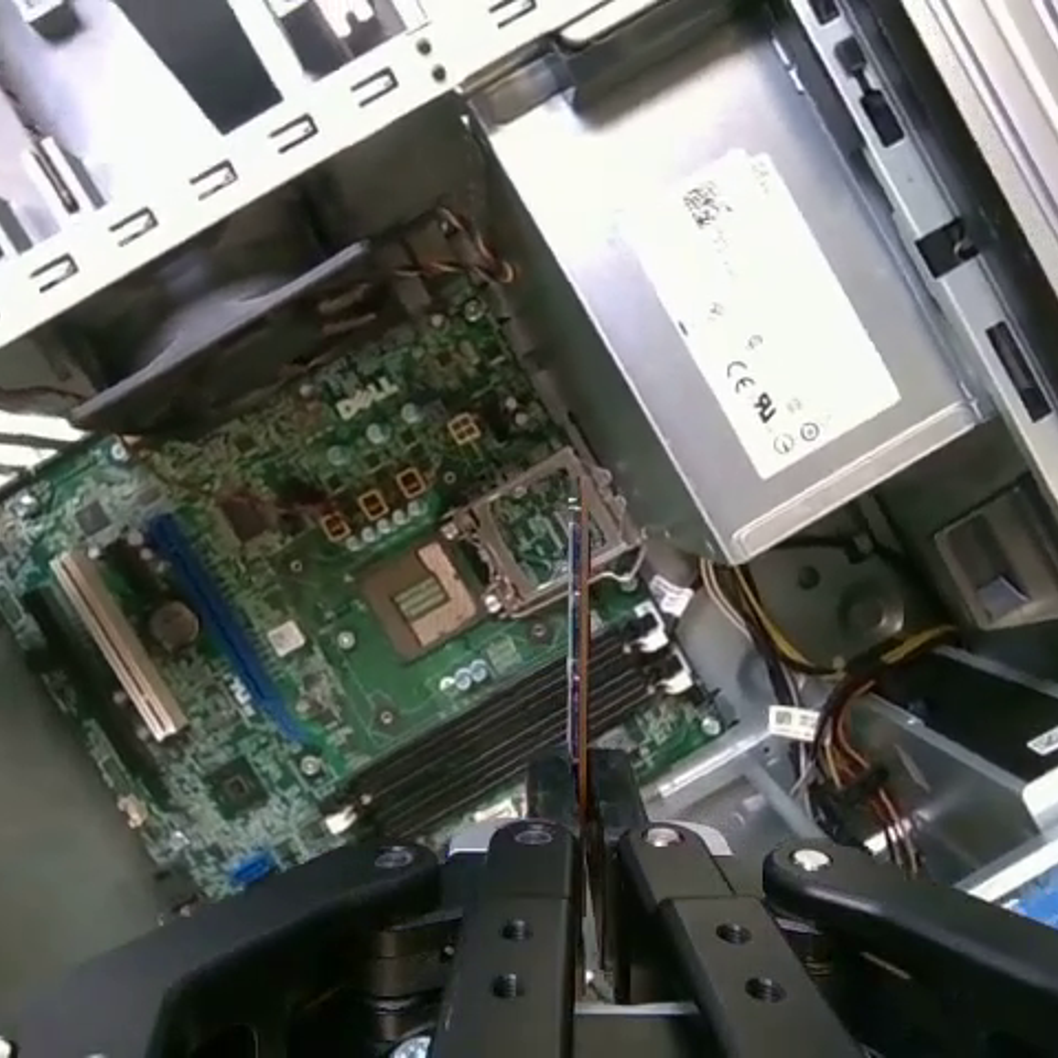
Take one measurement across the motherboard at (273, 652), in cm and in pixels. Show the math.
Physical size ≈ 24.8 cm
Opposite edges: (82, 740), (615, 496)
Size in the image = √((615 - 82)² + (740 - 496)²) = 586 px
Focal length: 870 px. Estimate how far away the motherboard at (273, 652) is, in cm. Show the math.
Distance from the camera = focal length × physical size / size in the image = 870 × 24.8 / 586 = 36.8 cm
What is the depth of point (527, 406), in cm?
36.4
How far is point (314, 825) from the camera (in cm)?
37.4
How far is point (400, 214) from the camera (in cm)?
28.2
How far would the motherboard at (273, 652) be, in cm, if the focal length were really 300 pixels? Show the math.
Distance from the camera = focal length × physical size / size in the image = 300 × 24.8 / 586 = 12.7 cm
